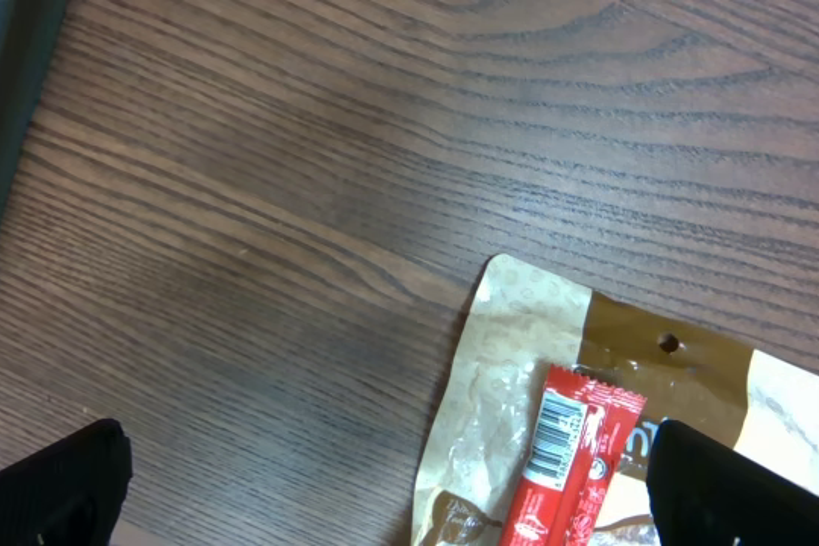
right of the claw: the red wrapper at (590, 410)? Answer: Yes
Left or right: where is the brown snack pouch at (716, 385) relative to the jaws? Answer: right
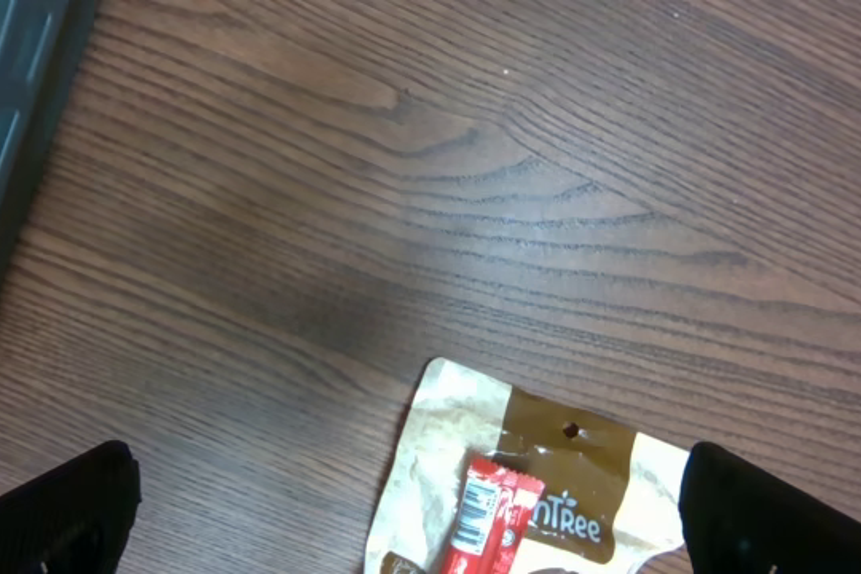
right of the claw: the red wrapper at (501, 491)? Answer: Yes
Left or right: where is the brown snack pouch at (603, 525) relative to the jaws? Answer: right
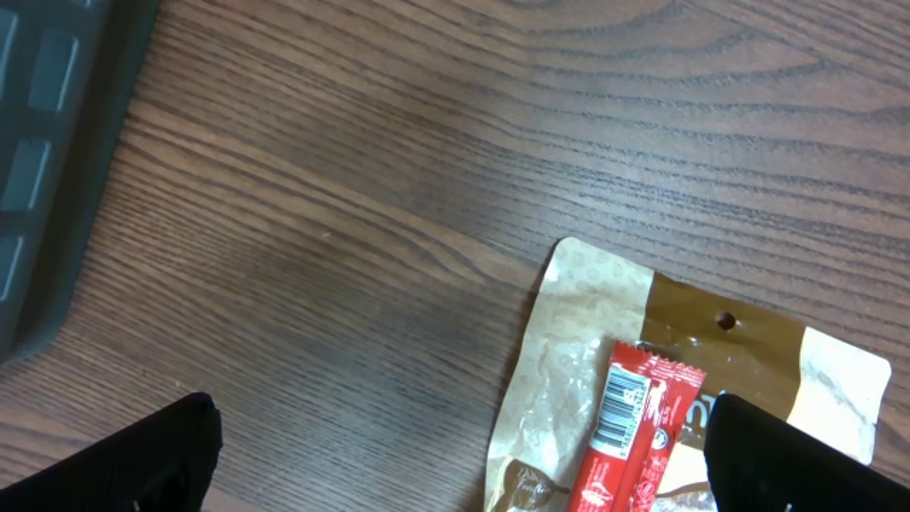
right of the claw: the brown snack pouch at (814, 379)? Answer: Yes
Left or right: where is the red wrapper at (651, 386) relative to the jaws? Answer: right
